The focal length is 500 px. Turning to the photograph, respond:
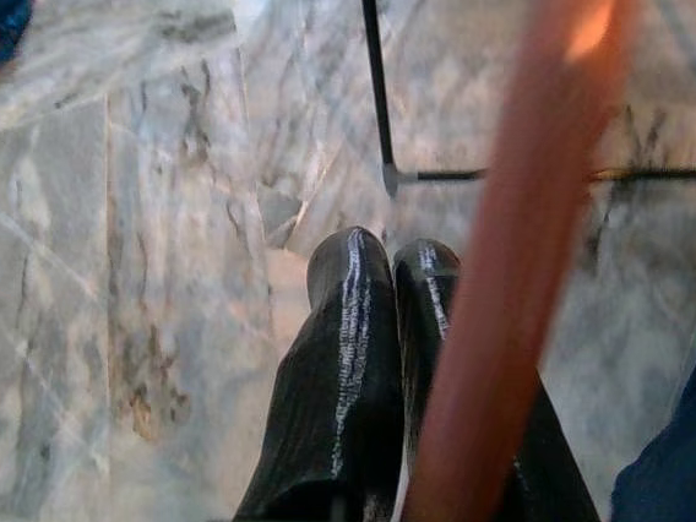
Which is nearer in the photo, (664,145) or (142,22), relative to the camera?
(664,145)

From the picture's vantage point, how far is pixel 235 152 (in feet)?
3.00

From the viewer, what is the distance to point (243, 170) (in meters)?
0.90

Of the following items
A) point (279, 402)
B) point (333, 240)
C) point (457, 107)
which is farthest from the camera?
point (457, 107)

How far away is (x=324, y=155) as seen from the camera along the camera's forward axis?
2.868 feet

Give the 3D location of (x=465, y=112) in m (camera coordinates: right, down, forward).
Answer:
(0.200, -0.254, 0.840)

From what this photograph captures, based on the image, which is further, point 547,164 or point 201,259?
point 201,259

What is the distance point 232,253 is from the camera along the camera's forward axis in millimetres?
861

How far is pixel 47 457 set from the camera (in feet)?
2.77

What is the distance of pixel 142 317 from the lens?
865 mm

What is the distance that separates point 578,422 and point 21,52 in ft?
4.40

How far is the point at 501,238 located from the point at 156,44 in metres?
1.14

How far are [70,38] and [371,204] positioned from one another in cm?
81.7

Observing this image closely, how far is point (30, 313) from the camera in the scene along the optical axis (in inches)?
36.41

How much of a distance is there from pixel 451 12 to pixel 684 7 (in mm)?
384

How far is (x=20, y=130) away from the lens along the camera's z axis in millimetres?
1047

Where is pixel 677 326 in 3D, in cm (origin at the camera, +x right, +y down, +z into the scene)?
(45.7, 9.1, 68.9)

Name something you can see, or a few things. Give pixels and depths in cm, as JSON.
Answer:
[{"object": "pink bar", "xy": [531, 202], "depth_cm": 7.7}]
